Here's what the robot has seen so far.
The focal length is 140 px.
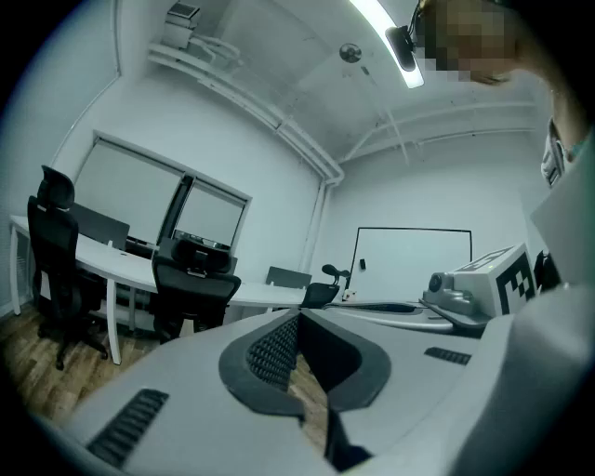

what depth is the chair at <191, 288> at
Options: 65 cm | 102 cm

65 cm

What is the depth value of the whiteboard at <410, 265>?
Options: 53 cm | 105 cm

105 cm

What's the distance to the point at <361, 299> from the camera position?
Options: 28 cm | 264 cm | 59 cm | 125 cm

125 cm

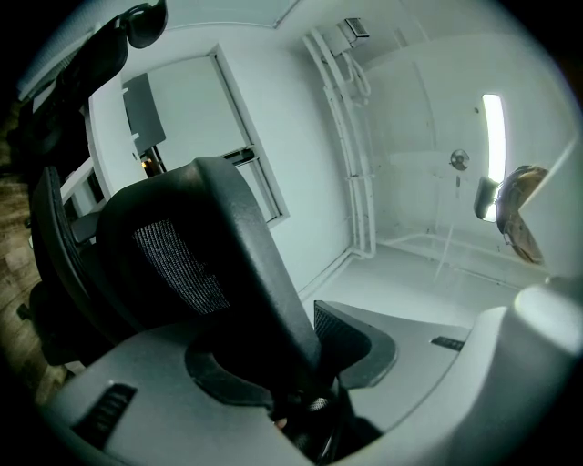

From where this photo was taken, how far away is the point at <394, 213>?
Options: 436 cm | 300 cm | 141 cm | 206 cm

206 cm

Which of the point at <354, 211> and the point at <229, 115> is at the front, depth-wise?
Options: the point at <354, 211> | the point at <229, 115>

the point at <229, 115>

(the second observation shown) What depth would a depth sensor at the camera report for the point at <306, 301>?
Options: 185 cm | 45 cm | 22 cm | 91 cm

185 cm

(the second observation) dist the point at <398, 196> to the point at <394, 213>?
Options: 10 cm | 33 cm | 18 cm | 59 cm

33 cm

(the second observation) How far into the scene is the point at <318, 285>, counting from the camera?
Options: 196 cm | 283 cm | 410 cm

196 cm

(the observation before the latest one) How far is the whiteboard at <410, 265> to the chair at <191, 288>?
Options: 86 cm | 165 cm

165 cm

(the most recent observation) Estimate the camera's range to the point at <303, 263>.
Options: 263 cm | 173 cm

173 cm

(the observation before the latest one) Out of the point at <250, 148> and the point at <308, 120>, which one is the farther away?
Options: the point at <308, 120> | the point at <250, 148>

the point at <308, 120>

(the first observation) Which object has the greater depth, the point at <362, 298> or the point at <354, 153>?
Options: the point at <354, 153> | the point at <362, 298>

the point at <354, 153>

